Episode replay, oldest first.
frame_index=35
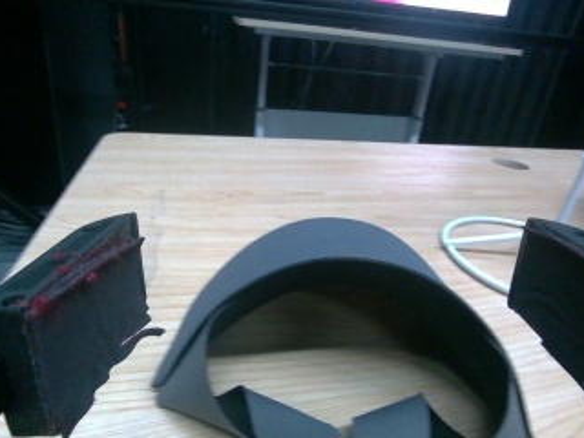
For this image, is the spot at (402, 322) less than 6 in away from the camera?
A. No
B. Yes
A

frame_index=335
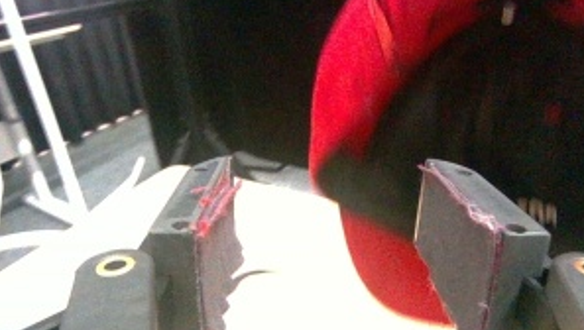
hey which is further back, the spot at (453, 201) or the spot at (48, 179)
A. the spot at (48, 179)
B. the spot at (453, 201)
A

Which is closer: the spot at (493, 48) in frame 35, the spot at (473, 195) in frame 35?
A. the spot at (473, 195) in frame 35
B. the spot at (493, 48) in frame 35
A

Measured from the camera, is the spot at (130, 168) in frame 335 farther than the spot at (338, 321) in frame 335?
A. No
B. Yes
B

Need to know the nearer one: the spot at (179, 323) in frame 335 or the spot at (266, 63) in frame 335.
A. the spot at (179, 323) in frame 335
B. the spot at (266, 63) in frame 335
A

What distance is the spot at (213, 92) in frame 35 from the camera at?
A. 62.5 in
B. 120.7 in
A

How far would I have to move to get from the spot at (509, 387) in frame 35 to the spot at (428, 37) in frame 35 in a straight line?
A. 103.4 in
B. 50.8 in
B

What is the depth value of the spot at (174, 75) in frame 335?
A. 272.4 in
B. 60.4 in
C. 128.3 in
B

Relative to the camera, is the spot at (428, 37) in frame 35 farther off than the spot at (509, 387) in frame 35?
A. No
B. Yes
B

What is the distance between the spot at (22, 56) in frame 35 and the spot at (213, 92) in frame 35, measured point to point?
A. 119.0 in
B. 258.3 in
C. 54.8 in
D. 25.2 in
D

